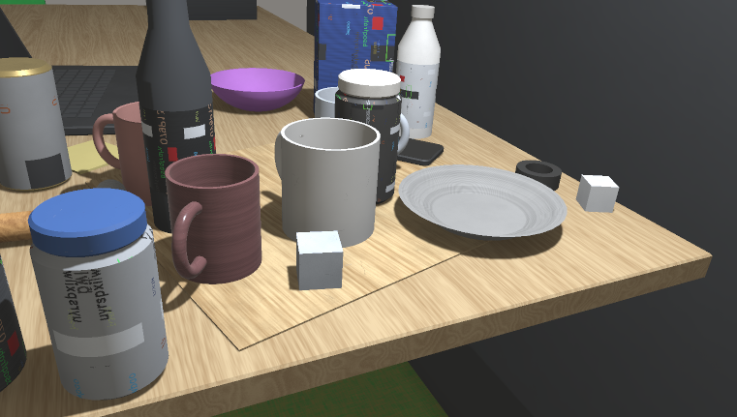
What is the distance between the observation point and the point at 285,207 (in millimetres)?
522

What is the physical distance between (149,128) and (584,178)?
0.444 meters

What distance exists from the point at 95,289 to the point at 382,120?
1.050 feet

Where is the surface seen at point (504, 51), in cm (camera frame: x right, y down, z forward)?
(25.0, -28.9, 105.1)

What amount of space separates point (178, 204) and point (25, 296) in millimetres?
132

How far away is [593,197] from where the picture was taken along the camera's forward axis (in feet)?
2.005

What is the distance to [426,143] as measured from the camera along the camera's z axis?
0.755m

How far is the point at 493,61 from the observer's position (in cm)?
108.4

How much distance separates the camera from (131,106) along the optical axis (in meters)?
0.585

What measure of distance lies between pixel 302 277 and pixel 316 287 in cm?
1.5

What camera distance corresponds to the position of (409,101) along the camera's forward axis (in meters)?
0.778

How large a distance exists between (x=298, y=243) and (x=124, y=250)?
0.162 meters

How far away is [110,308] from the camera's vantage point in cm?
31.4

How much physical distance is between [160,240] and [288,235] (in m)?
0.112

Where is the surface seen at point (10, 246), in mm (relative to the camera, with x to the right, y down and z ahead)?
(-304, 32, 493)

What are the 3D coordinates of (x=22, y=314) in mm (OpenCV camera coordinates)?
(-246, 76, 412)

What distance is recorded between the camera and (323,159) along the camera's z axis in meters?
0.476

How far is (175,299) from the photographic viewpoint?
0.438 m
